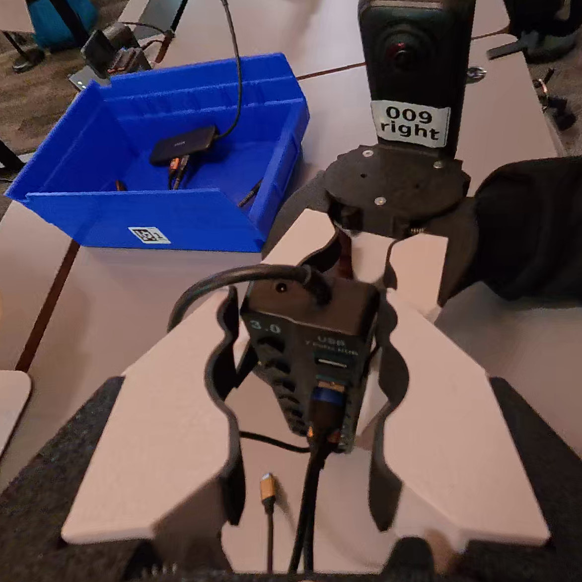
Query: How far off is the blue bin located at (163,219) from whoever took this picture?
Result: 17.4 inches
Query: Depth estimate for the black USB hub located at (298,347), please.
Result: 5.6 inches
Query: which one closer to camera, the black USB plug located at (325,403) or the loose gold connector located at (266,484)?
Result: the black USB plug
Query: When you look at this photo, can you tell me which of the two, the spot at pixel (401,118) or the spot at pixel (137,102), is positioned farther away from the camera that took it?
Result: the spot at pixel (137,102)
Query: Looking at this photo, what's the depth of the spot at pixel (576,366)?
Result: 11.5 inches
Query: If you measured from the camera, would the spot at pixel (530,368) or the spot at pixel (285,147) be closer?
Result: the spot at pixel (530,368)
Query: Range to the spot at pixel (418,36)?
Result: 6.7 inches
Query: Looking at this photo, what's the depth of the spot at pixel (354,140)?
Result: 20.5 inches
